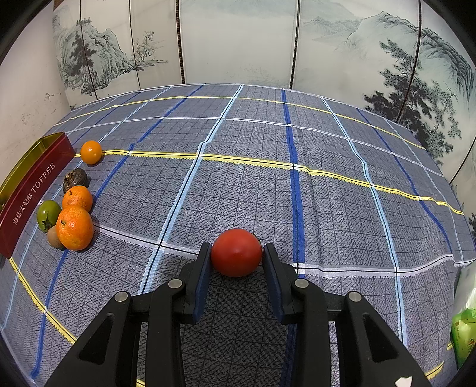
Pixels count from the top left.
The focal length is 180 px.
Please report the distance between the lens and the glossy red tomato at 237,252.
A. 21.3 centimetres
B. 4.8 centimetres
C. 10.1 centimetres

C

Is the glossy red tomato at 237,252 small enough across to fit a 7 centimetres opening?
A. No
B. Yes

B

